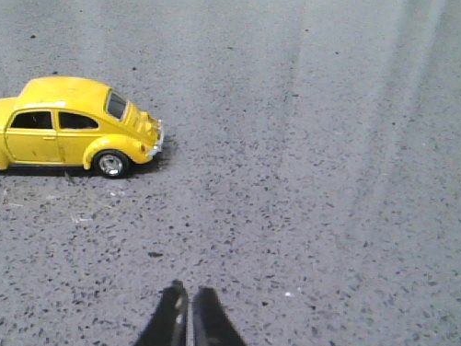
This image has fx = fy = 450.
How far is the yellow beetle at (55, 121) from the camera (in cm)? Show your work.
True size ≈ 4.8 cm
Opposite edges: (55, 165), (56, 77)
Apparent size = √((56 − 55)² + (165 − 77)²) = 88 px
Distance from the camera = focal length × true size / apparent size = 450 × 4.8 / 88 = 24.5 cm
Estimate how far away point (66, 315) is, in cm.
16.7
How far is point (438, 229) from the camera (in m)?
0.20
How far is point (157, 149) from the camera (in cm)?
23.8
